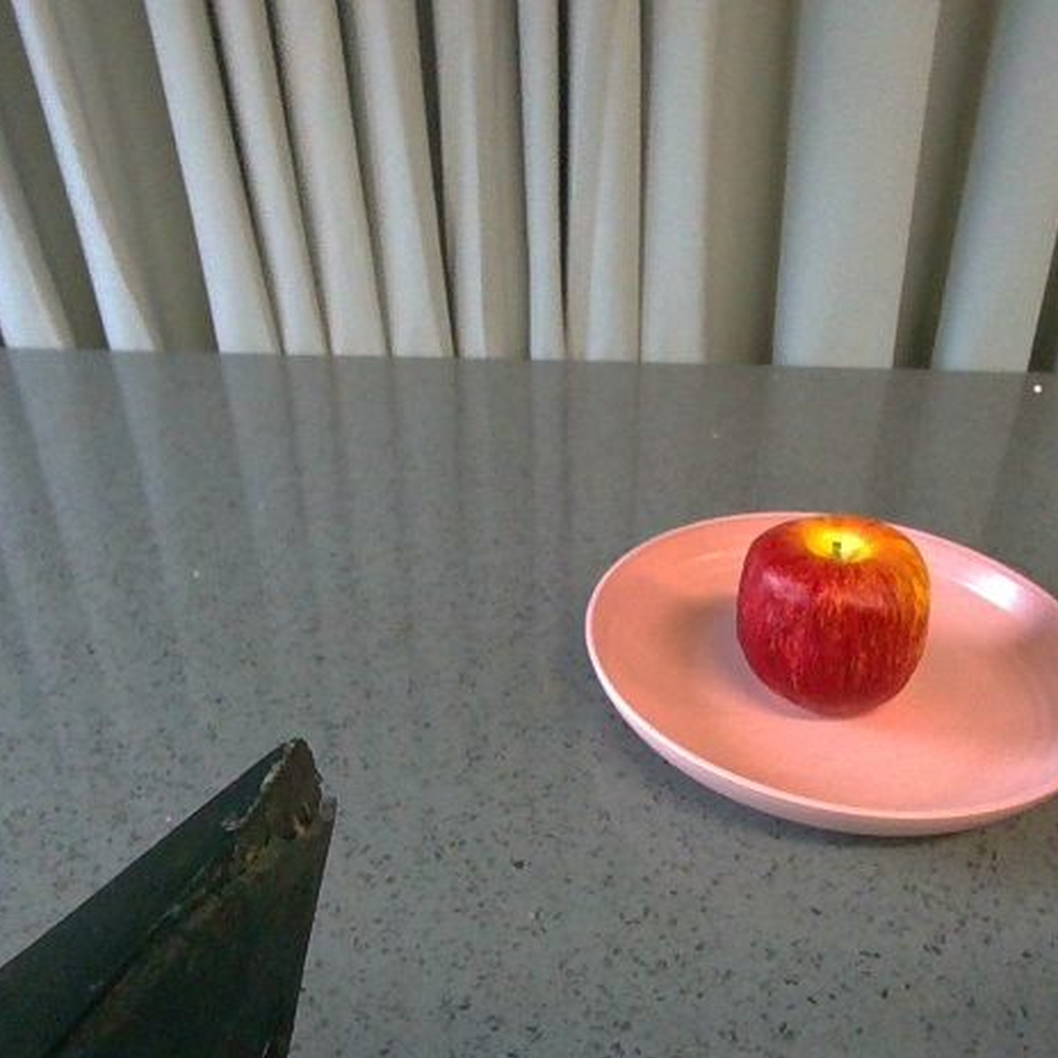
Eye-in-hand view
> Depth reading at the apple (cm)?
Around 30.5 cm
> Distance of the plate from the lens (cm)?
Around 33.9 cm
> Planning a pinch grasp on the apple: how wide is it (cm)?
Around 6.5 cm
